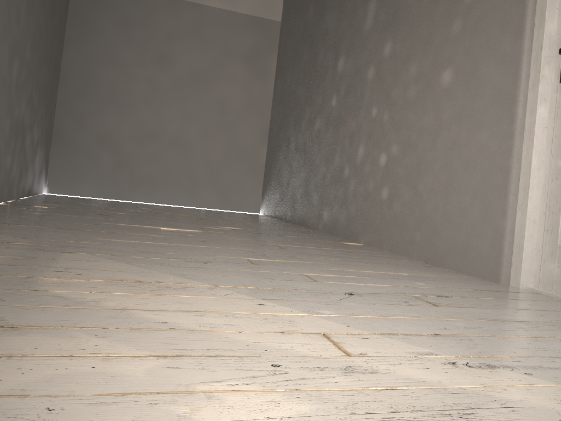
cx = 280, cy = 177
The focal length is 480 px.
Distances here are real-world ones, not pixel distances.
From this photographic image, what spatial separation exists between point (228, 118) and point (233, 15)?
4.47 ft

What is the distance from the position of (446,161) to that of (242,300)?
1.82 meters

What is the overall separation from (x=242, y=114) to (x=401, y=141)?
11.4ft

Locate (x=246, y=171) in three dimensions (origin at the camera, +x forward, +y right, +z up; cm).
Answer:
(646, -46, 7)

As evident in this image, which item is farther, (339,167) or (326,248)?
(339,167)

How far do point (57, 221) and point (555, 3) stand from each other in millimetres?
2904

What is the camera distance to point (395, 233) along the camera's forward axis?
3.23 m

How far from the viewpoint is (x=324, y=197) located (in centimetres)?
445

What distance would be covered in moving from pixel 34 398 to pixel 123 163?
5.58 m

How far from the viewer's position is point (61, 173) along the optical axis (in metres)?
5.78

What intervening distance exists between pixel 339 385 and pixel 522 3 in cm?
223

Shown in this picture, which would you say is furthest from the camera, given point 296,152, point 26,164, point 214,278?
point 296,152

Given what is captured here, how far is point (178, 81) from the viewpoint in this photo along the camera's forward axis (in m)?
6.19

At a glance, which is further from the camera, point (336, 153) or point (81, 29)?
point (81, 29)

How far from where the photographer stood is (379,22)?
380cm

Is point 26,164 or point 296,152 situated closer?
point 26,164

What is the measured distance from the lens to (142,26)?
6.05m

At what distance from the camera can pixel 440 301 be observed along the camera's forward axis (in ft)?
5.64

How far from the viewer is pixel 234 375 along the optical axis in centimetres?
83

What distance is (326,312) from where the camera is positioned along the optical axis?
4.47 ft

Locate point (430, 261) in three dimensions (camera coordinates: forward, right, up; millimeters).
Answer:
(2831, 878, -489)

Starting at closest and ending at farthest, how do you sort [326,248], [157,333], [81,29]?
[157,333], [326,248], [81,29]

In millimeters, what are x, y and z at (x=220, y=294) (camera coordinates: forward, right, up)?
(1439, -178, -348)
